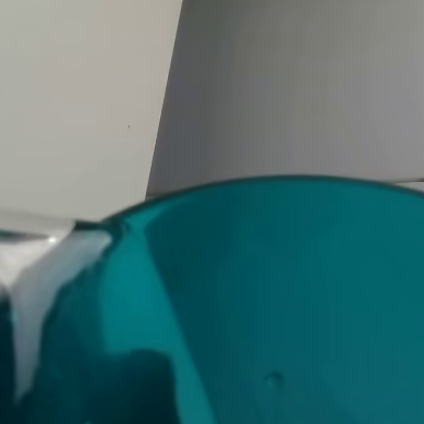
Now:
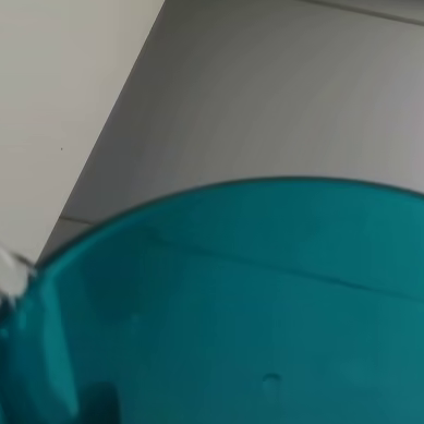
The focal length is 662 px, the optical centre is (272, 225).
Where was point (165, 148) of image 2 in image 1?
[232, 97]
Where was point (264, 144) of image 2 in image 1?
[328, 63]
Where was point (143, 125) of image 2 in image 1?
[206, 81]
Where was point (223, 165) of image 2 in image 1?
[293, 96]
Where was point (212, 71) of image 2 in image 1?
[257, 5]
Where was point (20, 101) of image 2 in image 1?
[75, 89]
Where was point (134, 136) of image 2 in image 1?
[201, 94]
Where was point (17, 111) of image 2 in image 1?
[76, 99]
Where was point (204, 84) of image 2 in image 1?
[253, 21]
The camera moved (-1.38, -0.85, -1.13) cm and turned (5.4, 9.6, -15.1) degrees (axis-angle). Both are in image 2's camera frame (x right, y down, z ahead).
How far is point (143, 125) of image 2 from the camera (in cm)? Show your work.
Match in image 1: (206, 81)
Lens distortion: small
Corrected for the turn = (206, 81) rotated by (-5.4, -9.6, 15.1) degrees = (127, 115)
Parallax in x = 127 − 143 = -16 px
Pixels from centre = 127 − 272 = -145 px
Depth = (focal length × move right − pixels from centre × move ahead) ÷ parallax = (662 × (-1.38) − (-145) × (-1.13)) ÷ (-16) = (-913.56 − 163.85) ÷ (-16) = -1077.41 ÷ (-16) = 67.3 cm
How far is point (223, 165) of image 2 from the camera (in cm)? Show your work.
Match in image 1: (293, 96)
Lens distortion: small
Corrected for the turn = (293, 96) rotated by (-5.4, -9.6, 15.1) degrees = (208, 154)
Parallax in x = 208 − 223 = -15 px
Pixels from centre = 208 − 272 = -64 px
Depth = (focal length × move right − pixels from centre × move ahead) ÷ parallax = (662 × (-1.38) − (-64) × (-1.13)) ÷ (-15) = (-913.56 − 72.32) ÷ (-15) = -985.88 ÷ (-15) = 65.7 cm
